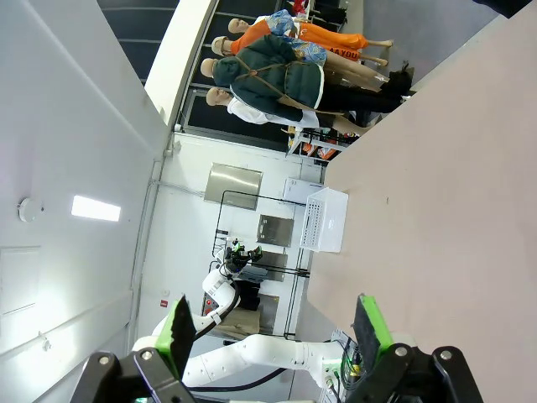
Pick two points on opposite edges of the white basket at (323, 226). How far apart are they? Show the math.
Actual size ≈ 19.6 cm
Edges: (319, 250), (329, 188)
Apparent size = sqrt((329 - 319)^2 + (250 - 188)^2) = 63 px
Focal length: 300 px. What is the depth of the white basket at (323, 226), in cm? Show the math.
Distance = focal length * actual size / apparent size = 300 * 19.6 / 63 = 93.3 cm
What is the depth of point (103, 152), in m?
2.436
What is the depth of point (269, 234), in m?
4.289
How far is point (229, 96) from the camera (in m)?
2.262
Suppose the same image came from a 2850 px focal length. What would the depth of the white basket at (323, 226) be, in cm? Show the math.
Distance = focal length * actual size / apparent size = 2850 * 19.6 / 63 = 886.7 cm
